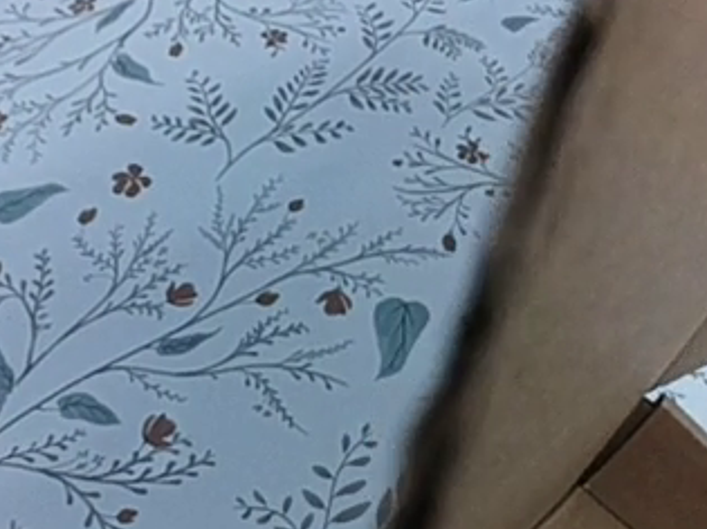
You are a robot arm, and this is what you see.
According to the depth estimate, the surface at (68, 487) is 22.8 centimetres from the camera.
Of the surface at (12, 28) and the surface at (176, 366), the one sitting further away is the surface at (12, 28).
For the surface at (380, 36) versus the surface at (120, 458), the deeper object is the surface at (380, 36).
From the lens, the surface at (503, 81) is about 35.3 centimetres away.
